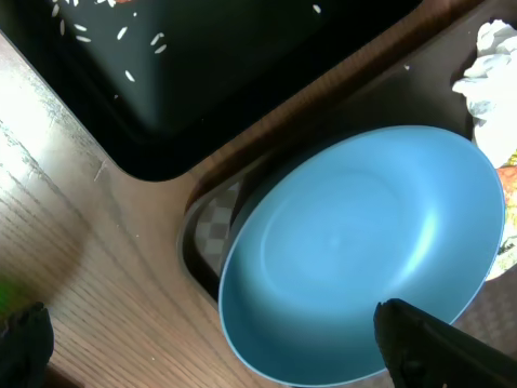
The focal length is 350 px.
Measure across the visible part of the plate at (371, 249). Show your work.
Real size ~ 19.7 cm
Edge pixels: (229, 344), (490, 165)
Apparent size = sqrt((490 - 229)**2 + (344 - 165)**2) = 316 px
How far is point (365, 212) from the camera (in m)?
0.263
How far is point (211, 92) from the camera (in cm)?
20.6
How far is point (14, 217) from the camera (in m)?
0.216
